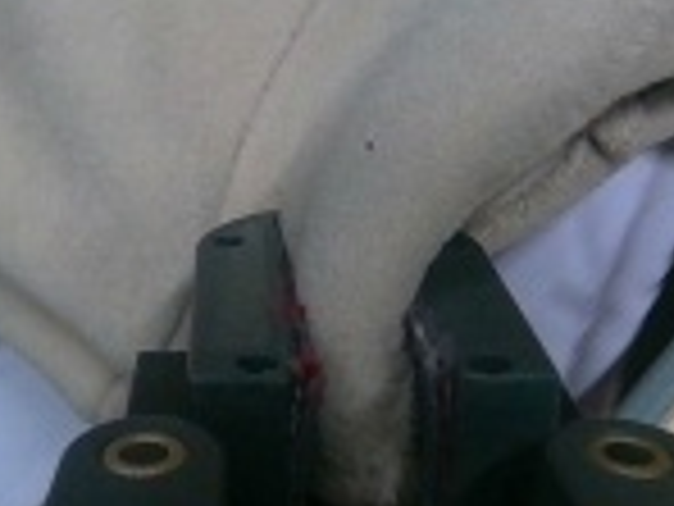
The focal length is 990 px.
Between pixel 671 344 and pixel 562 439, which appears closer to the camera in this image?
pixel 562 439

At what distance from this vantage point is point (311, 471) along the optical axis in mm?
93

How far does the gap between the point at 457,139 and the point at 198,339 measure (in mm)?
34

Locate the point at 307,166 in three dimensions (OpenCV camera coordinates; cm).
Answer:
(-0.4, -1.0, 11.2)

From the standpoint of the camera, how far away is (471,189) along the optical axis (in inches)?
3.98

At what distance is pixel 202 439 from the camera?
7.4 centimetres

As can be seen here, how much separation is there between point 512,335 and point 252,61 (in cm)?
5.5

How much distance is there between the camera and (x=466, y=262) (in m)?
0.100

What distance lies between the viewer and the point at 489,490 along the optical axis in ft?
0.264

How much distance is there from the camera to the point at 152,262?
110mm

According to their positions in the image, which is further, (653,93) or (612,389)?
(612,389)

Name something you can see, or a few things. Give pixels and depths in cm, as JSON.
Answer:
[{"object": "beige glove", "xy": [116, 15], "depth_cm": 12.9}]

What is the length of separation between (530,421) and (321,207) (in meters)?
0.034

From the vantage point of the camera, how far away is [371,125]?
10.3cm

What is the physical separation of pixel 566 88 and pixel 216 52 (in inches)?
1.82

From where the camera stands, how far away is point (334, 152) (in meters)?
0.106

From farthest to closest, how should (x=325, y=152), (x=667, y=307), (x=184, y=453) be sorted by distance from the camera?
1. (x=667, y=307)
2. (x=325, y=152)
3. (x=184, y=453)

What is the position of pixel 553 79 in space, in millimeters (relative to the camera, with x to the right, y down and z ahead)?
(21, -17, 99)
